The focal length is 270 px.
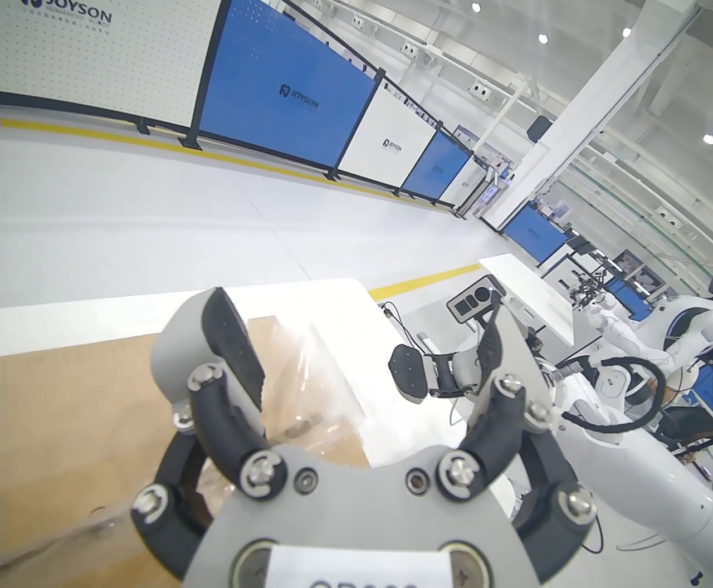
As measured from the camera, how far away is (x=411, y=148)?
11.754 ft

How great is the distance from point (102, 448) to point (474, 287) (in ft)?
1.17

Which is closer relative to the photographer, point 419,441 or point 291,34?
point 419,441

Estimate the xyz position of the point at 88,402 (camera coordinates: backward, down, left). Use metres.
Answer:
(-0.151, 0.066, 0.168)

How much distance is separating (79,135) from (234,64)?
107.4 cm

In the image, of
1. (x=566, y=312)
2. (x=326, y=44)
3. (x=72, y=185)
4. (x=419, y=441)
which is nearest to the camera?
(x=419, y=441)

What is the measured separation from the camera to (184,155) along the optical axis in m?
1.82

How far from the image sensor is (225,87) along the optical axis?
1.83 m

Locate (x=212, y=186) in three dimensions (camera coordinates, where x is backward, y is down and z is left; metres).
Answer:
(-1.765, -0.733, 1.025)

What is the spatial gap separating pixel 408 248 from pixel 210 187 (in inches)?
76.18

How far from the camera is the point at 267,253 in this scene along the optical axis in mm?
1603

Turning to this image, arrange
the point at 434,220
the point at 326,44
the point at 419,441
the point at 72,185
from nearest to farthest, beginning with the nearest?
the point at 419,441, the point at 72,185, the point at 326,44, the point at 434,220

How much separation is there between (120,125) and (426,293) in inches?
101.79

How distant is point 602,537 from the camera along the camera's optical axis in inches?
54.00

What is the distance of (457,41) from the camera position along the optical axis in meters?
5.58

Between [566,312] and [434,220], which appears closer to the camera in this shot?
[566,312]

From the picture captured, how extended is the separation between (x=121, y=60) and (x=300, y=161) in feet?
4.98

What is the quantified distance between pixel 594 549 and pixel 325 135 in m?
3.73

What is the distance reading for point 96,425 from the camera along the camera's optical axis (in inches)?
5.72

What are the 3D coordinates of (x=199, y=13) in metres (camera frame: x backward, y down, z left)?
(-1.441, -1.679, 0.988)

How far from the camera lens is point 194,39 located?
1528mm

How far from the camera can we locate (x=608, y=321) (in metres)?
1.23
